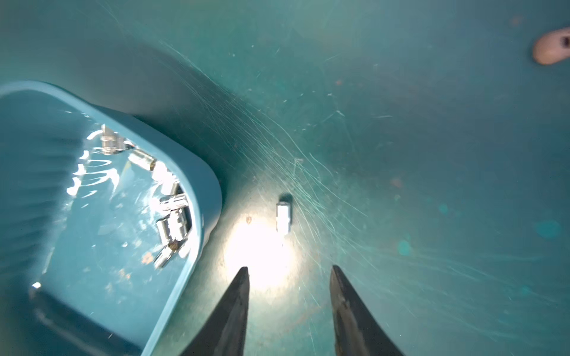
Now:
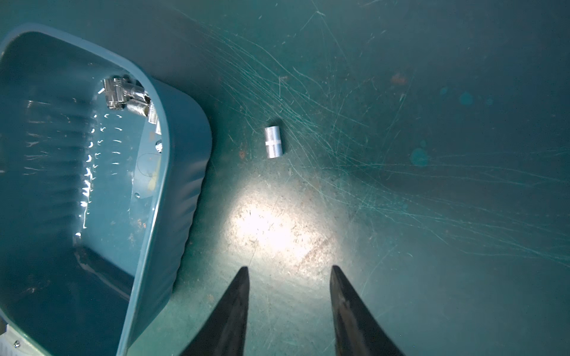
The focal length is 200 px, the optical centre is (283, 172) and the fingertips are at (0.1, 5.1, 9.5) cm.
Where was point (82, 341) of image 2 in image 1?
out of view
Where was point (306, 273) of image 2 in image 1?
[301, 330]
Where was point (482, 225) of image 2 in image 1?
[441, 304]
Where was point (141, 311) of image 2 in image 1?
out of view
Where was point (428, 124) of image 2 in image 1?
[414, 222]
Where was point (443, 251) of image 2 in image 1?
[412, 322]
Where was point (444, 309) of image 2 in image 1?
out of view
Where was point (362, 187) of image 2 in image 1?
[355, 265]
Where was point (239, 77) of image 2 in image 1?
[256, 149]
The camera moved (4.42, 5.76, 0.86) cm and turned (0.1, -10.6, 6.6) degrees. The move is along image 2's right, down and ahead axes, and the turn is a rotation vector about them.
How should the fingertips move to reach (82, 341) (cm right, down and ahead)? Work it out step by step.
In image 1: out of view, so can't triangulate
Estimated depth ≈ 18.4 cm
Right of the camera ≈ -18.5 cm
Down from the camera ≈ 14.5 cm
From the fingertips = (right, down, depth) − fingertips = (-18.5, 14.5, 18.4) − (0.1, 5.1, 9.5) = (-18.6, 9.4, 8.9) cm
If I closed now, would that point be between the fingertips? no
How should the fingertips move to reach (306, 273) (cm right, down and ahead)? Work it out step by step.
In image 1: (301, 330)
Lens distortion: small
Corrected for the turn = (301, 330) rotated by (-0.1, 10.6, -6.6) degrees = (359, 332)
Shift in y = 332 − 273 = 59 px
Pixels from centre = 332 − 172 = 160 px
Depth = (focal length × move down − pixels from centre × move ahead) / shift = (200 × 5.76 − 160 × 0.86) / 59 = (1152 − 137.6) / 59 = 1014.4 / 59 = 17.2 cm
Right of the camera ≈ 2.0 cm
Down from the camera ≈ 8.0 cm
From the fingertips = (right, down, depth) − fingertips = (2.0, 8.0, 17.2) − (0.1, 5.1, 9.5) = (1.9, 2.9, 7.7) cm
If I closed now, would that point be between the fingertips? no
